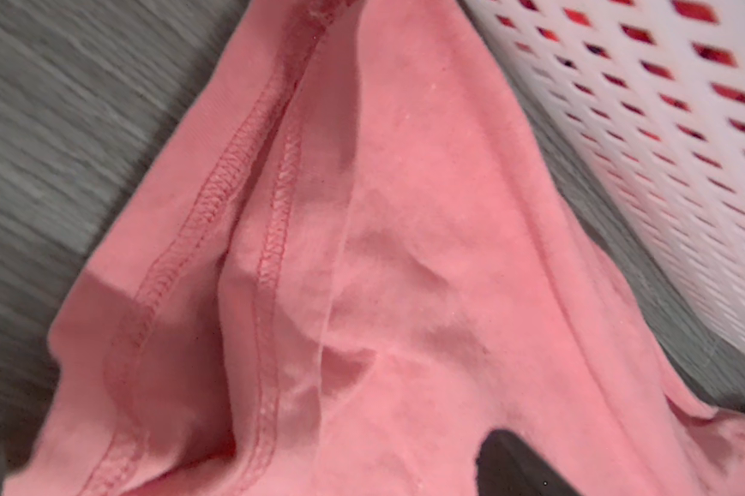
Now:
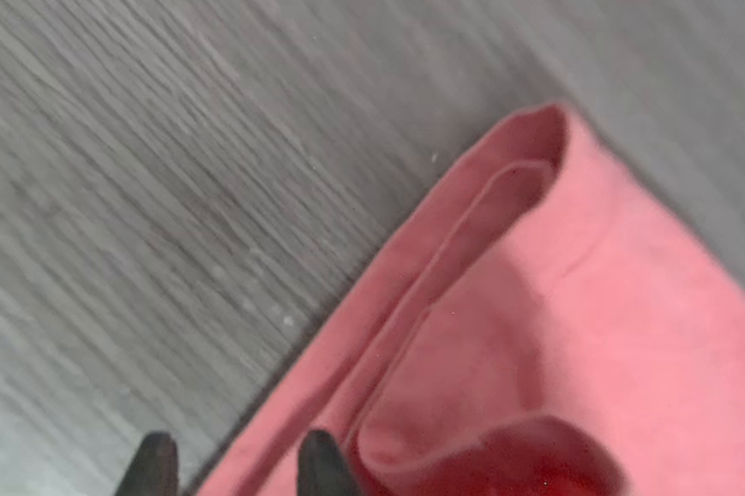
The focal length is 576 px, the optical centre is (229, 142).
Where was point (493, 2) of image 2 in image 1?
out of view
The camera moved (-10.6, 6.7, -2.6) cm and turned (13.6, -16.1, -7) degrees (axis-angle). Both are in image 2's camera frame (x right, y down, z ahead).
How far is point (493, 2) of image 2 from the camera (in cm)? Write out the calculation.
Match in image 1: out of view, so can't triangulate
Estimated depth ≈ 14.6 cm
